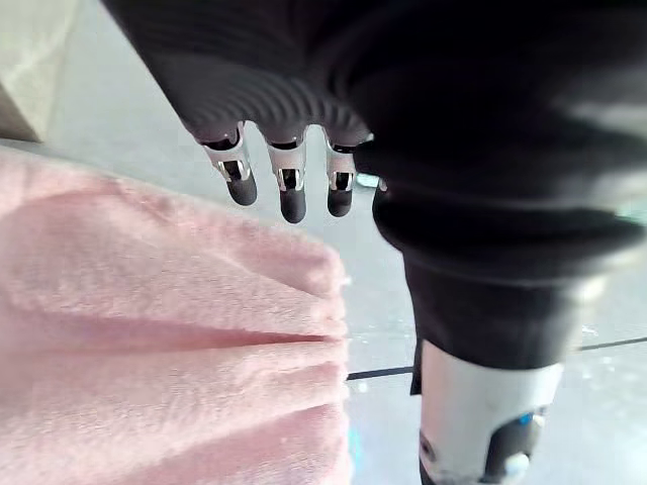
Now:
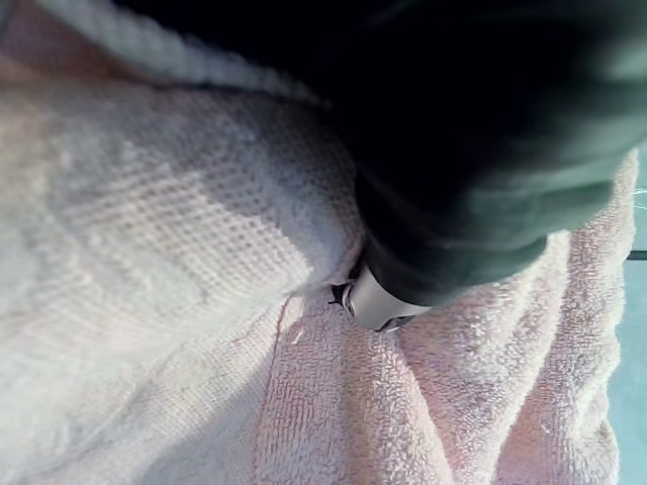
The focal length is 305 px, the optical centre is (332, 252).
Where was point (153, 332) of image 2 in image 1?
[46, 447]
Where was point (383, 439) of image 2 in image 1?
out of view
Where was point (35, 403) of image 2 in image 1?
out of view
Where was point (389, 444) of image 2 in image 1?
out of view
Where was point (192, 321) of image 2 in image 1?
[70, 439]
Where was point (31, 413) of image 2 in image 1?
out of view
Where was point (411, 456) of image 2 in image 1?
out of view
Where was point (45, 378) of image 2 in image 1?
out of view
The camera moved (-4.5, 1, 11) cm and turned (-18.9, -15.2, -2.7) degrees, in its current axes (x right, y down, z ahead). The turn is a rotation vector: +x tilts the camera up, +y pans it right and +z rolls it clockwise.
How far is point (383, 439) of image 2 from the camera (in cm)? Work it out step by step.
In image 1: out of view, so can't triangulate
Depth by eye ≈ 9.6 cm
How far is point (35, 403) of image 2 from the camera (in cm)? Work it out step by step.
In image 1: out of view, so can't triangulate
Depth by eye ≈ 7.2 cm
